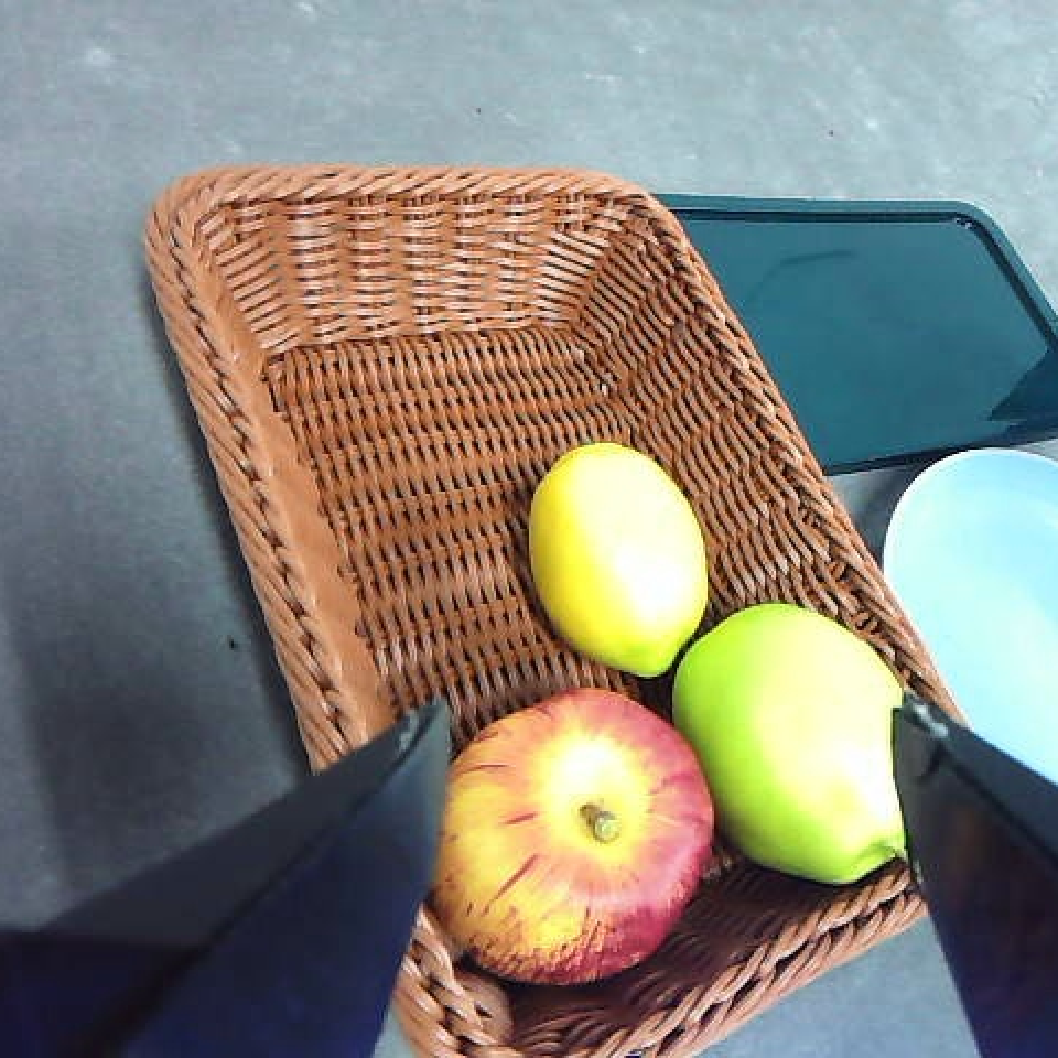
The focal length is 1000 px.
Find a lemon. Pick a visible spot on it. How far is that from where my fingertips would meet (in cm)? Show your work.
Where the fingertips would meet: at (673, 732), depth ≈ 13.3 cm
Lemon: at (618, 556), depth ≈ 30.5 cm
Ahead = object depth - fingertip depth = 30.5 - 13.3 = 17.2 cm
Right of the fingertips ≈ -1.7 cm
Down from the fingertips ≈ -1.9 cm
Distance = √(ahead² + right² + down²) = √(17.2² + (-1.7)² + (-1.9)²) = 17.4 cm
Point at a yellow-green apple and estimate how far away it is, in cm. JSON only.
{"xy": [794, 741], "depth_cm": 27.9}
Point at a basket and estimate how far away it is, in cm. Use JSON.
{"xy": [263, 441], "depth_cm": 28.0}
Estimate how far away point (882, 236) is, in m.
0.56
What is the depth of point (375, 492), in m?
0.34
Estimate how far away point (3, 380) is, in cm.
32.6
